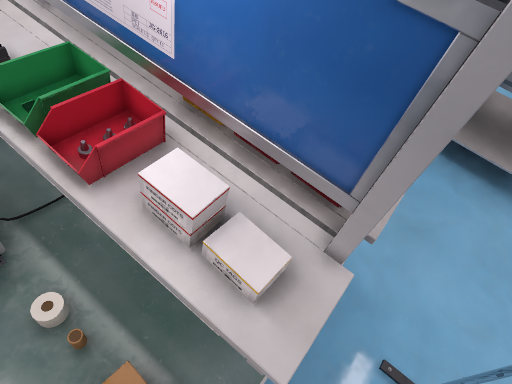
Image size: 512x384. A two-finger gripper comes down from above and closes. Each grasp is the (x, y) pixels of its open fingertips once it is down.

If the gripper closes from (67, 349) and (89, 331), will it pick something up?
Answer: Yes

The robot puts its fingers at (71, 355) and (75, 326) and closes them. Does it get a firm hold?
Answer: Yes

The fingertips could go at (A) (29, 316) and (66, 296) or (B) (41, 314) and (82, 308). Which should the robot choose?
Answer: A

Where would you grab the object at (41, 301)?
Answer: [[32, 325], [69, 297]]

